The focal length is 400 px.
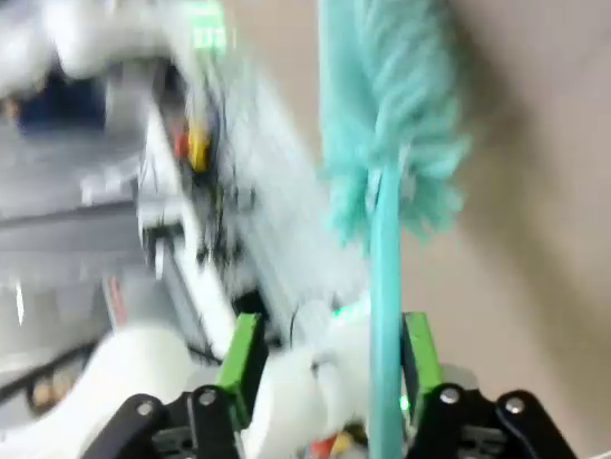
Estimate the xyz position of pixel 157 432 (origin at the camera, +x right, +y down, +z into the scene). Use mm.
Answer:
(-38, 51, 89)

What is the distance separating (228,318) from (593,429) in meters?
0.76

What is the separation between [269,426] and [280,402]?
0.03 metres

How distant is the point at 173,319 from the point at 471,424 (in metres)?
1.20

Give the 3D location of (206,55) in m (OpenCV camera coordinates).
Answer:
(-0.230, -0.403, 0.857)

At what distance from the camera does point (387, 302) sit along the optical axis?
14.2 centimetres

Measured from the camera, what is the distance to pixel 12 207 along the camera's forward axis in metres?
2.87

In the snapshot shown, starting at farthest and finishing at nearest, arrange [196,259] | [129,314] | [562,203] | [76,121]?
[76,121] → [129,314] → [196,259] → [562,203]

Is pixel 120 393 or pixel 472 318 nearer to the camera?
pixel 472 318

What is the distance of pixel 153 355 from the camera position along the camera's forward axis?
0.37 metres

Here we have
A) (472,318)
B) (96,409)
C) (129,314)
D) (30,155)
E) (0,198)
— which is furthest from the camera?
(30,155)

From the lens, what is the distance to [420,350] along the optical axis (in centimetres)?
11.6

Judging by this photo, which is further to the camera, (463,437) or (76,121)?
(76,121)

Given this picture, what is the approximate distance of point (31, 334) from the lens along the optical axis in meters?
2.39

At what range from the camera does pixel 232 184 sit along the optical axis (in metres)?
0.96

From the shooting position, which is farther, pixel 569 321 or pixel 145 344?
pixel 145 344

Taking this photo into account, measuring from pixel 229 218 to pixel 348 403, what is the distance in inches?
24.90

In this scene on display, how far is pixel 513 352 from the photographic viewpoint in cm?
26.2

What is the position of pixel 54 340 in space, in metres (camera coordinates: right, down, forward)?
(-1.854, 0.809, 2.491)

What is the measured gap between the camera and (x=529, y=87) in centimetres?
22.3

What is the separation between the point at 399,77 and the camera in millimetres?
174

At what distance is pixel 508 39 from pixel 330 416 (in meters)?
0.41

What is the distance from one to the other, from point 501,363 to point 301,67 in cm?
35.9
